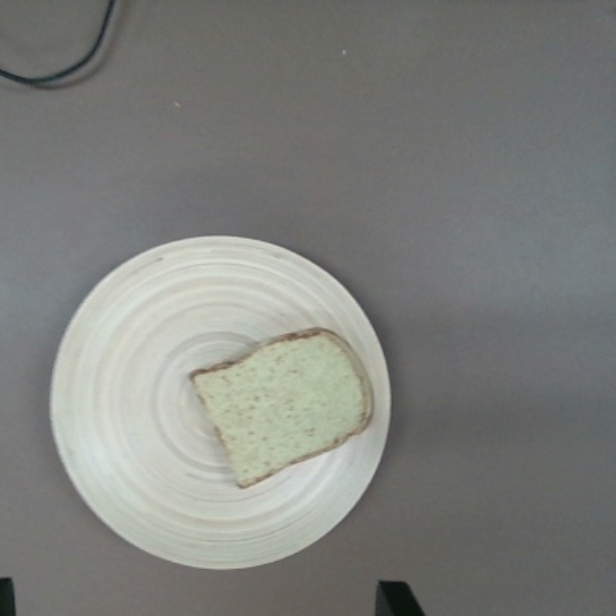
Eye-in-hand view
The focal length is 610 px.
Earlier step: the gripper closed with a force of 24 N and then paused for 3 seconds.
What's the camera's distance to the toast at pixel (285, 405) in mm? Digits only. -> 546
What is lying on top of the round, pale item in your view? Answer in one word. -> Bread
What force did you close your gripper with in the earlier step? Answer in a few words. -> 24 N
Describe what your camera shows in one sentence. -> A slice of bread rests on a round, pale plate on a grey surface, with a dark cable at the top left and dark gripper tips at the bottom edge.
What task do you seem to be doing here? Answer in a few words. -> Moving bread onto or off a plate
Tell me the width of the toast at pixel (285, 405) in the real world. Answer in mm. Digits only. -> 143
